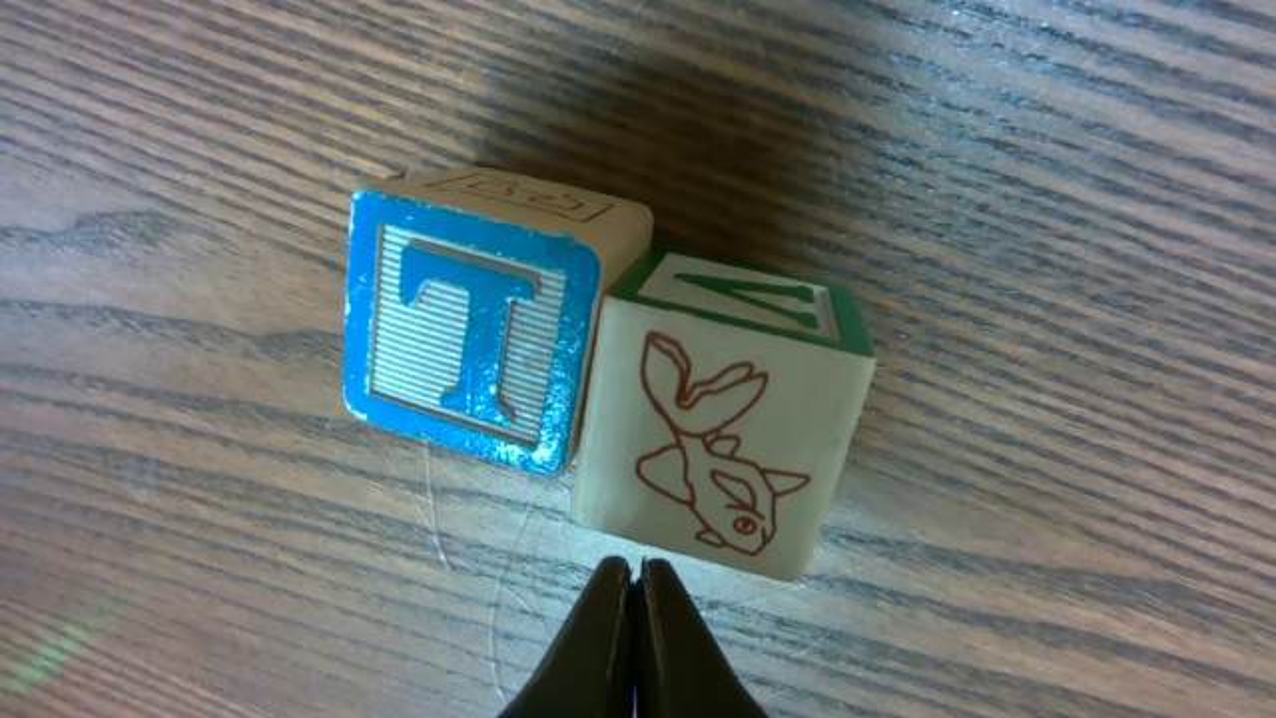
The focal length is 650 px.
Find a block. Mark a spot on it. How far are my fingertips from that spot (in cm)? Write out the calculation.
Where the fingertips would meet: pixel (630, 593), depth: about 9.5 cm
Block: pixel (489, 250), depth: about 7.1 cm
Forward = object depth - fingertip depth = 7.1 - 9.5 = -2.4 cm
Right of the fingertips: about -1.6 cm
Down from the fingertips: about -4.7 cm
Total distance = sqrt(forward^2 + right^2 + down^2) = sqrt((-2.4)^2 + (-1.6)^2 + (-4.7)^2) = 5.5 cm
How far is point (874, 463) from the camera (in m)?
0.103
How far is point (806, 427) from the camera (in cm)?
7.1
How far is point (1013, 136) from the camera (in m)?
0.083
